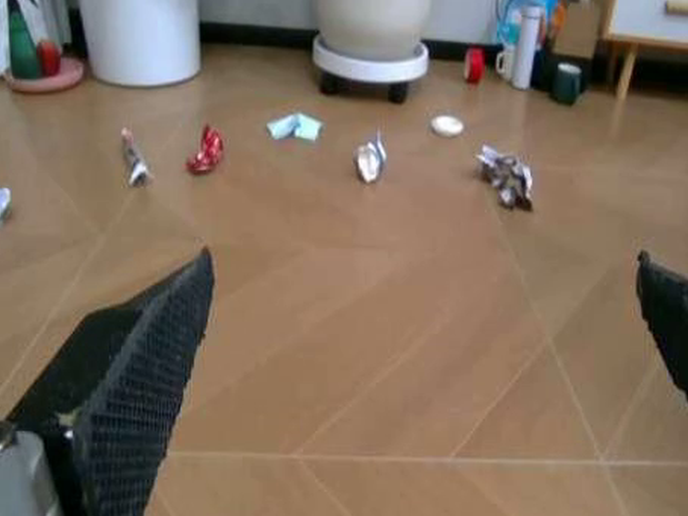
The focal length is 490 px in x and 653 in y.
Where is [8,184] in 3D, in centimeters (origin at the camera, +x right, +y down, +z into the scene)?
(-73.6, -12.1, 109.8)

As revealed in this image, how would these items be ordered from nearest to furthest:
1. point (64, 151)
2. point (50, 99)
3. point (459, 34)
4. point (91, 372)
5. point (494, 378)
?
point (91, 372) < point (494, 378) < point (64, 151) < point (50, 99) < point (459, 34)

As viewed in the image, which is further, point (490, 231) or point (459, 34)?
point (459, 34)

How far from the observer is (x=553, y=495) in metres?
0.593

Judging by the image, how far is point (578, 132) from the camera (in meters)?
1.514

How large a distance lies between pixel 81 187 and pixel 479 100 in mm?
1249

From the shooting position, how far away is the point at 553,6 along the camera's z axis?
1811 millimetres

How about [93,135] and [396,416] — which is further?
[93,135]

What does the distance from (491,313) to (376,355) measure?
9.11 inches

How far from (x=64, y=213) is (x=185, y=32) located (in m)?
0.767

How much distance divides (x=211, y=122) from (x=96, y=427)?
1.417 m

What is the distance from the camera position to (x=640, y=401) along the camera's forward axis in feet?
2.334

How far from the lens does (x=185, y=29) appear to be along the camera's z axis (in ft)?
5.283

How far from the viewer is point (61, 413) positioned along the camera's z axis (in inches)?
2.64

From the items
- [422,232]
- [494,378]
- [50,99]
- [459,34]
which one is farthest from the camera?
[459,34]

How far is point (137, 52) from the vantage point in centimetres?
154.3

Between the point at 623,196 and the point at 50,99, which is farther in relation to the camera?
the point at 50,99

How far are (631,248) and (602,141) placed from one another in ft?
1.778

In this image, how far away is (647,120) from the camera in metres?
1.648

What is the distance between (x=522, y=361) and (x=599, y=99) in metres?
1.364

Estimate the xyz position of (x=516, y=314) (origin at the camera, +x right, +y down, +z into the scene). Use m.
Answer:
(0.306, 0.075, 0.846)

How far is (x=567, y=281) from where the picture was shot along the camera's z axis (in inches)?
36.56

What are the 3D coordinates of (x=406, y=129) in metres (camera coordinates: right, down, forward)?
(0.189, -0.288, 1.449)
